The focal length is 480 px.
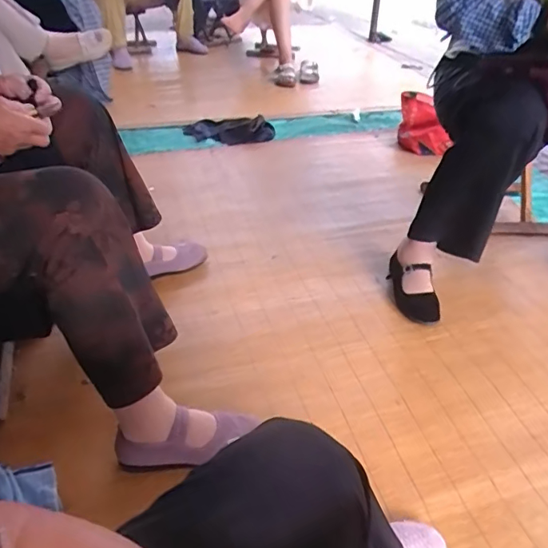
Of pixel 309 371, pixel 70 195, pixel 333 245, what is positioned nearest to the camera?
pixel 70 195

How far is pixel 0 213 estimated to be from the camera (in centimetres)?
56.2

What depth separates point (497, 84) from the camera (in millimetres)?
873

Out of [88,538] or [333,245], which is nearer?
[88,538]

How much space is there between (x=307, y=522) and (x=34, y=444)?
28.41 inches

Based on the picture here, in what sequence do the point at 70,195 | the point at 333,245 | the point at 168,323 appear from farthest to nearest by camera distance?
the point at 333,245 → the point at 168,323 → the point at 70,195

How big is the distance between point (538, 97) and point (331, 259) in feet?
1.826

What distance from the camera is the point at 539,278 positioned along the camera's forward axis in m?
1.151

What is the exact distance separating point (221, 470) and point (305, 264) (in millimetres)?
908

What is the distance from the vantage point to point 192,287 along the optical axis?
1144mm

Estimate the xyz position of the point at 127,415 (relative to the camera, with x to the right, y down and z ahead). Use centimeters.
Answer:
(-21.9, 21.1, 72.0)

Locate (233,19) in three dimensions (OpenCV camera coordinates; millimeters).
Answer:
(-212, -1337, 2538)

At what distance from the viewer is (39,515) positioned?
0.283 m

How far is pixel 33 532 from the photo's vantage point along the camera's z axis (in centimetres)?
27.2

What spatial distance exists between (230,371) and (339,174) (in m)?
0.892

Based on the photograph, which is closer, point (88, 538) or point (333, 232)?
point (88, 538)

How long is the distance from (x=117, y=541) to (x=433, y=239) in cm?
92.6

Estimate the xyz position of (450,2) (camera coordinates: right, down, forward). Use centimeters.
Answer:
(36.3, -55.8, 99.5)

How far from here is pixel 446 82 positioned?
109.4cm

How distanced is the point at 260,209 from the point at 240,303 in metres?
0.402

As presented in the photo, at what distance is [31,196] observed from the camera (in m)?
0.574

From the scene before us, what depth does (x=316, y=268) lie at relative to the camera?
118.6 centimetres
